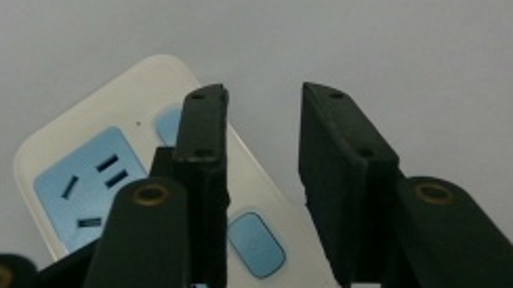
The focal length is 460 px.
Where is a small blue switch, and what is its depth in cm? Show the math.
Position in the image: (259, 251)
Opposite edges: (238, 220), (274, 271)
Size in the image = √((274 − 238)² + (271 − 220)²) = 62 px
Real size ≈ 1.8 cm
Depth = focal length × real size / size in the image = 460 × 1.8 / 62 = 13.4 cm
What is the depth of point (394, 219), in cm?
7.2
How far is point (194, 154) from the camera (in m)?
0.079
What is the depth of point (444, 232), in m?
0.062
